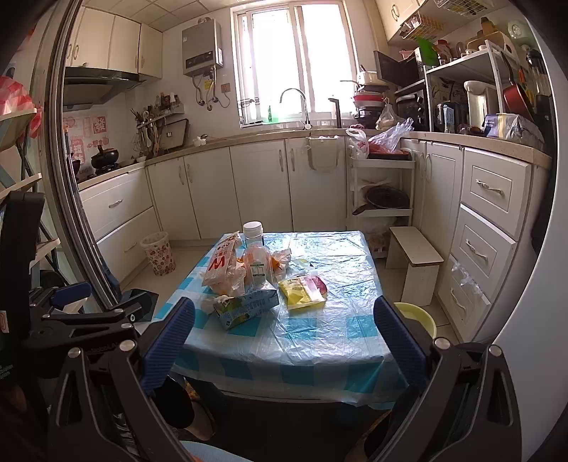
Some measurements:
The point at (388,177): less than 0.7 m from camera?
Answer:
no
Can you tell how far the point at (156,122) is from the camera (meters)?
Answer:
1.61 m
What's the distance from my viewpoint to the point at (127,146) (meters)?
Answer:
1.62 m
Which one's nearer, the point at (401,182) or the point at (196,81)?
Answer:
the point at (401,182)
